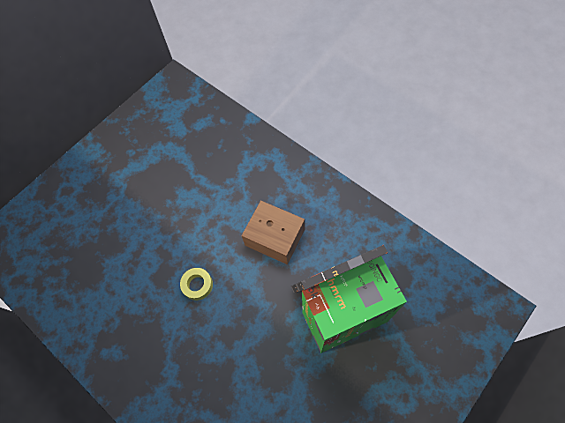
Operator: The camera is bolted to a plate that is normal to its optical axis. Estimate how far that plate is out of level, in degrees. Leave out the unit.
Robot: 24
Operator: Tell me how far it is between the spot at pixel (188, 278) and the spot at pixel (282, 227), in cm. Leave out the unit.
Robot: 19.7
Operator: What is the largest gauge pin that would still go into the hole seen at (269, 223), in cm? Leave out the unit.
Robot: 1.3
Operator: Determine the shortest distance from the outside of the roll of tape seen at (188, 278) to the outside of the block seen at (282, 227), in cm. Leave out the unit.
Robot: 8.8
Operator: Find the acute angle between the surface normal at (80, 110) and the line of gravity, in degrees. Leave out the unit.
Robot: 90
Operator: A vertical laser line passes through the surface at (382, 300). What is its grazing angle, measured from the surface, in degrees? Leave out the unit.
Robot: 90
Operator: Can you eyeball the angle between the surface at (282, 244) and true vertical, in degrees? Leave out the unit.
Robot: 90
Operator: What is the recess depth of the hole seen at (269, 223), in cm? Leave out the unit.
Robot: 0.8
